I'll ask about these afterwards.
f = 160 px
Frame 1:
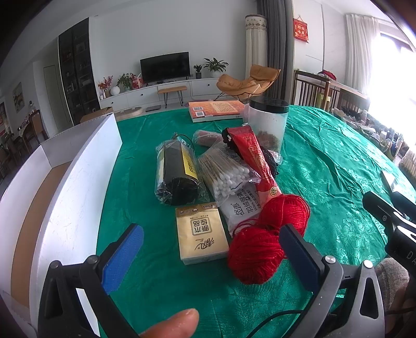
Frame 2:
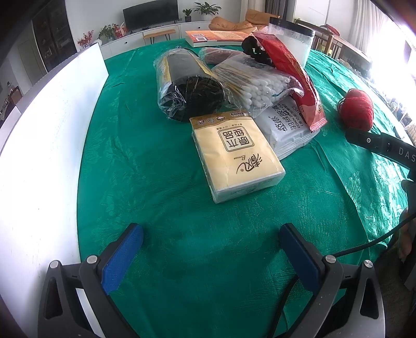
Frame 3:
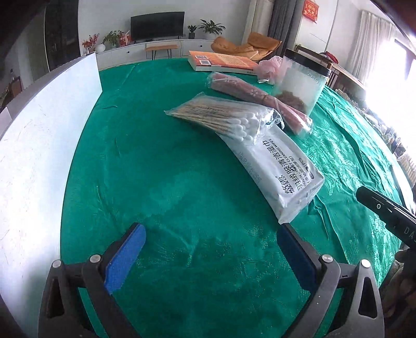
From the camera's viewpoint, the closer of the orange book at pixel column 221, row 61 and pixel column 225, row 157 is pixel column 225, row 157.
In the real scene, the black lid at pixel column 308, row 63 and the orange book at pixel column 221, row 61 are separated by 29.3 cm, point to point.
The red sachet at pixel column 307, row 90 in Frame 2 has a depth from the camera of 13.5 cm.
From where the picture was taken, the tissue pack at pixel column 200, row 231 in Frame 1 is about 19.0 cm away.
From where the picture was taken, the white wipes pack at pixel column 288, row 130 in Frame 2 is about 15.1 cm away.
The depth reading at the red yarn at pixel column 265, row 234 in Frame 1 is 15.2 cm.
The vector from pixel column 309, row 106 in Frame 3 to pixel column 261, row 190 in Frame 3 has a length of 20.4 cm.
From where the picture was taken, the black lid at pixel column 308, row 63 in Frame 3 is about 15.9 cm away.
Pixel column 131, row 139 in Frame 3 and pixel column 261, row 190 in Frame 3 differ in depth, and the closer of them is pixel column 261, row 190 in Frame 3.
